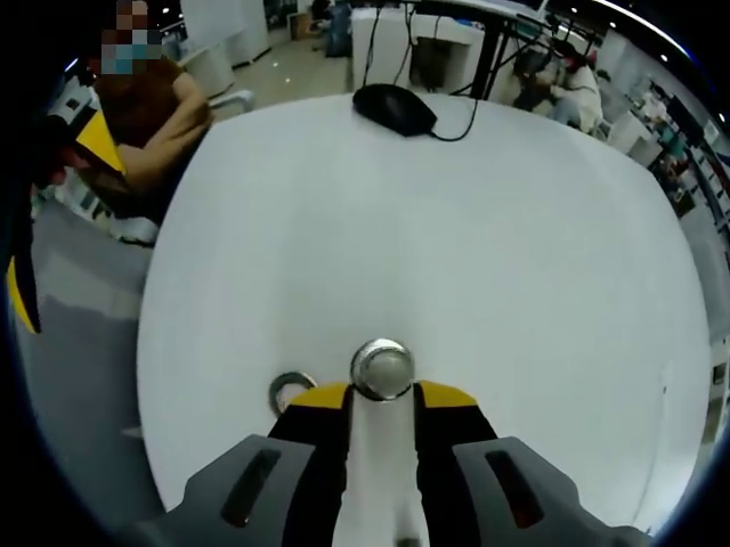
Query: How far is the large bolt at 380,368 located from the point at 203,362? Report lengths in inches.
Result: 5.6
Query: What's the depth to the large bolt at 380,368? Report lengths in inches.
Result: 3.0
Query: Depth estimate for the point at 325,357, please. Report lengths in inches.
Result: 5.6
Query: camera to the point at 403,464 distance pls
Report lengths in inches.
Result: 4.5
